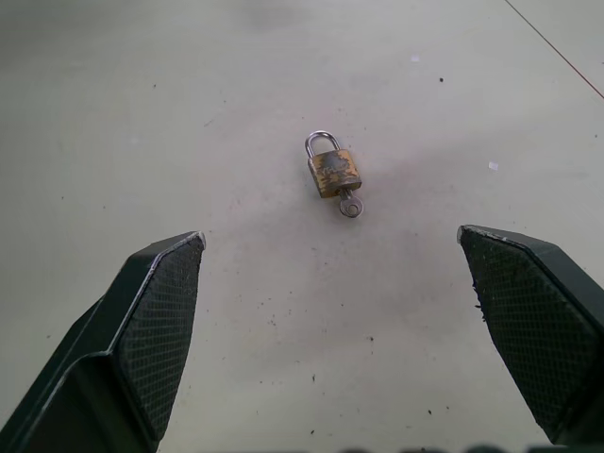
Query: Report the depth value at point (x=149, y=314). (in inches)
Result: It's roughly 2.6 in from the lens.
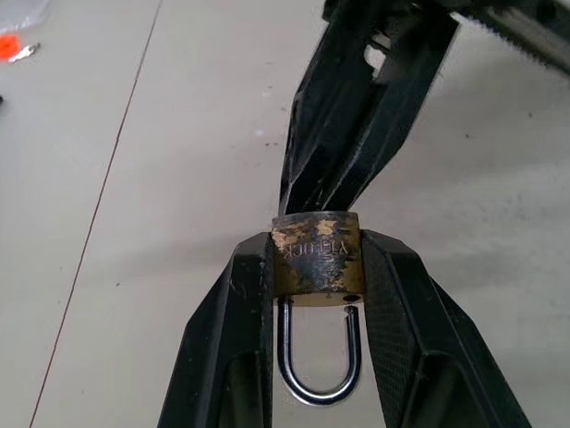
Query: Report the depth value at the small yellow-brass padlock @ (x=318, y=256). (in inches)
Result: It's roughly 3.5 in from the lens.
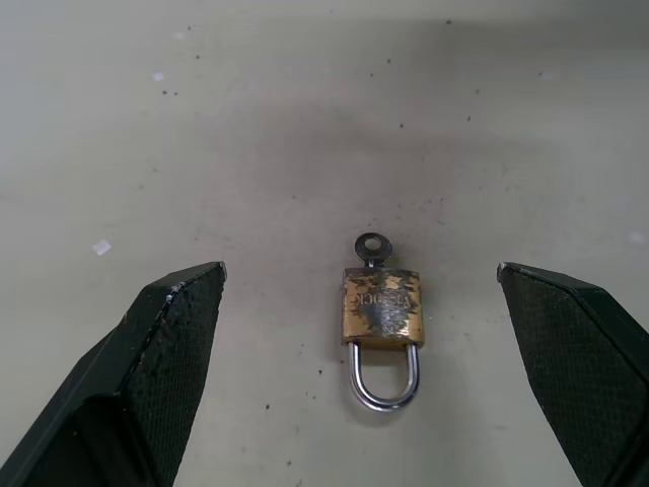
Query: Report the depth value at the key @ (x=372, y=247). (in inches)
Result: It's roughly 5.3 in from the lens.
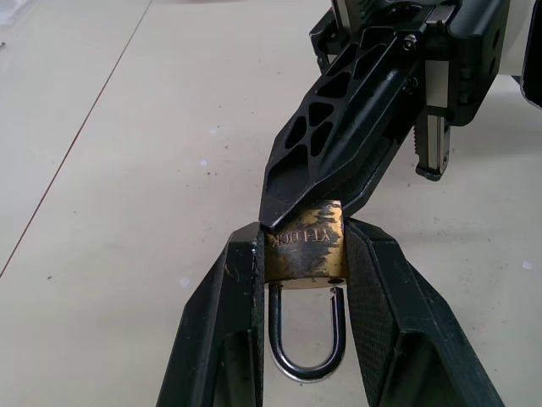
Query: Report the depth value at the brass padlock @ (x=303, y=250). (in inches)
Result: It's roughly 3.6 in from the lens.
